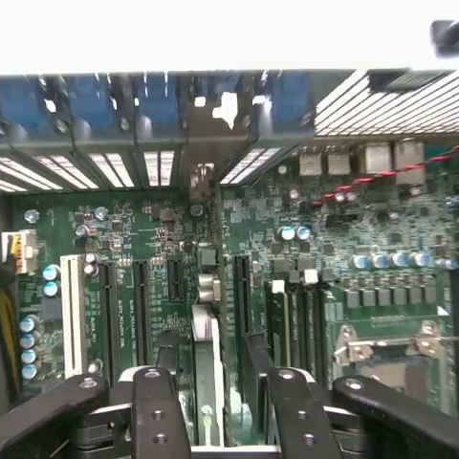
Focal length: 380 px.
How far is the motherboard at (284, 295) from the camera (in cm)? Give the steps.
Real size ≈ 27.5 cm
Opposite edges: (19, 310), (451, 286)
Size in the image = √((451 − 19)² + (310 − 286)²) = 433 px
Depth = focal length × real size / size in the image = 380 × 27.5 / 433 = 24.1 cm
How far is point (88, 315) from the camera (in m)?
0.227
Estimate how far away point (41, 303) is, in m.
0.222
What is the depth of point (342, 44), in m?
0.088
